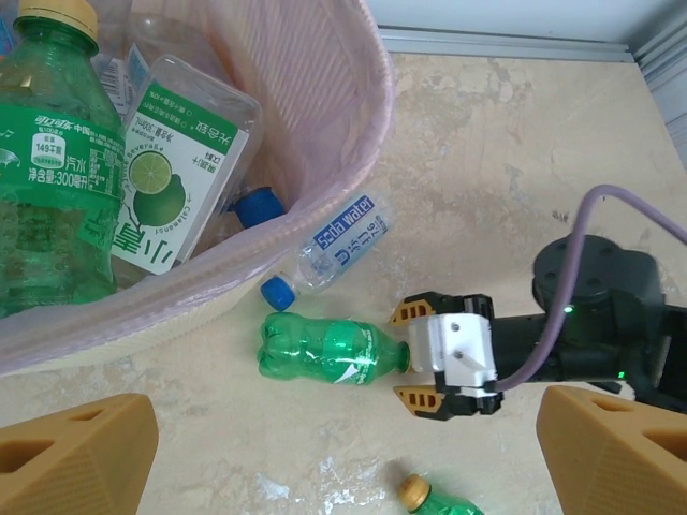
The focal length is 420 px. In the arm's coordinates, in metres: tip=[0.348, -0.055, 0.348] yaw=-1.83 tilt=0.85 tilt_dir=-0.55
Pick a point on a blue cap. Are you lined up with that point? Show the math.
Blue cap: at (275, 290)
Going straight down, the gripper lands at: (231, 405)
Gap right in the picture ≈ 0.028 m
Gap up in the picture ≈ 0.103 m
Picture right, in the arm's axes = (cos(yaw), sin(yaw)) = (cos(-1.83), sin(-1.83)) = (-0.256, -0.967)
Picture up, in the arm's axes = (-sin(yaw), cos(yaw)) = (0.967, -0.256)
Move = gap right * picture right + gap up * picture up = 0.028 * (-0.256, -0.967) + 0.103 * (0.967, -0.256) = (0.092, -0.053) m
Goal = tip + move = (0.348, -0.055) + (0.092, -0.053) = (0.440, -0.108) m
Distance to move = sqrt(0.092^2 + (-0.053)^2) = 0.106 m
Lined up (within 0.02 m)? 0.106 >= 0.02, so no
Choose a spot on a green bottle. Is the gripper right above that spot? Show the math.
Green bottle: at (330, 351)
Going straight down, the gripper lands at: (231, 405)
Gap right in the picture ≈ 0.078 m
Gap up in the picture ≈ 0.048 m
Picture right, in the arm's axes = (cos(yaw), sin(yaw)) = (cos(-1.83), sin(-1.83)) = (-0.256, -0.967)
Picture up, in the arm's axes = (-sin(yaw), cos(yaw)) = (0.967, -0.256)
Move = gap right * picture right + gap up * picture up = 0.078 * (-0.256, -0.967) + 0.048 * (0.967, -0.256) = (0.026, -0.088) m
Goal = tip + move = (0.348, -0.055) + (0.026, -0.088) = (0.374, -0.143) m
Distance to move = sqrt(0.026^2 + (-0.088)^2) = 0.092 m
Lined up (within 0.02 m)? 0.092 >= 0.02, so no
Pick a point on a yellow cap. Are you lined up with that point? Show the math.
Yellow cap: at (79, 16)
Going straight down, the gripper lands at: (231, 405)
Gap right in the picture ≈ -0.102 m
Gap up in the picture ≈ 0.167 m
Picture right, in the arm's axes = (cos(yaw), sin(yaw)) = (cos(-1.83), sin(-1.83)) = (-0.256, -0.967)
Picture up, in the arm's axes = (-sin(yaw), cos(yaw)) = (0.967, -0.256)
Move = gap right * picture right + gap up * picture up = -0.102 * (-0.256, -0.967) + 0.167 * (0.967, -0.256) = (0.188, 0.056) m
Goal = tip + move = (0.348, -0.055) + (0.188, 0.056) = (0.536, 0.001) m
Distance to move = sqrt(0.188^2 + 0.056^2) = 0.196 m
Lined up (within 0.02 m)? 0.196 >= 0.02, so no
